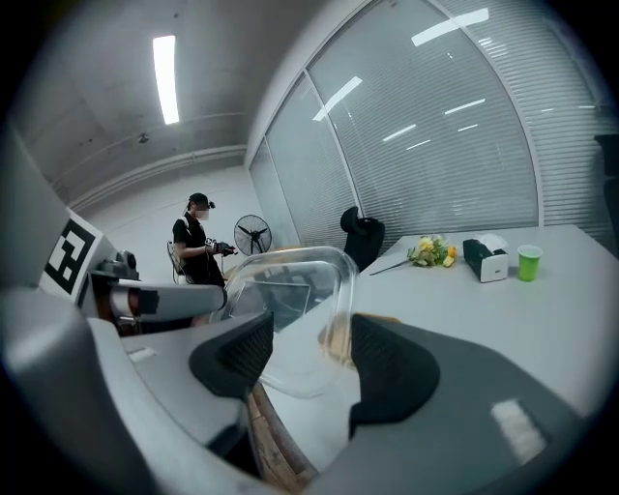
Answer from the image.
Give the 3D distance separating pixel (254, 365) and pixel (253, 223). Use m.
Best guess: 2.54 m.
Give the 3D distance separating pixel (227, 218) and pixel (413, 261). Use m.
Best guess: 2.75 m.
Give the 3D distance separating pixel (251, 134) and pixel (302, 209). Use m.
Best guess: 1.62 m.
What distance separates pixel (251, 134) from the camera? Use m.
Maybe 1.91 m.
